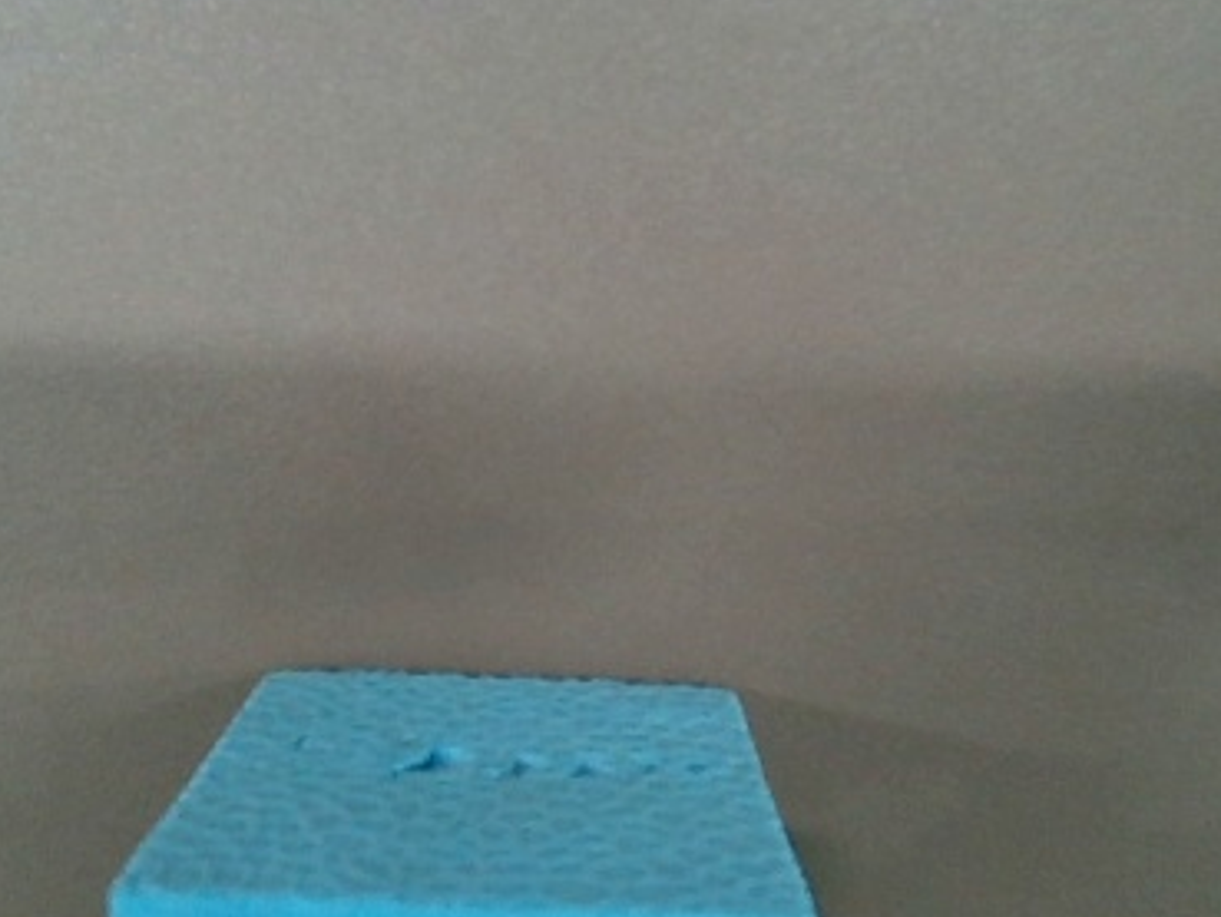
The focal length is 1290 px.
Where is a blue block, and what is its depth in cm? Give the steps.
Position in the image: (411, 852)
Edge pixels: (137, 853), (796, 861)
Size in pixels = sqrt((796 - 137)^2 + (861 - 853)^2) = 659 px
Physical size ≈ 5.9 cm
Distance = focal length * physical size / size in pixels = 1290 * 5.9 / 659 = 11.5 cm
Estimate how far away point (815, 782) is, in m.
0.163
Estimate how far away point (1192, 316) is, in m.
0.150
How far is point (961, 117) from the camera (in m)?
0.145
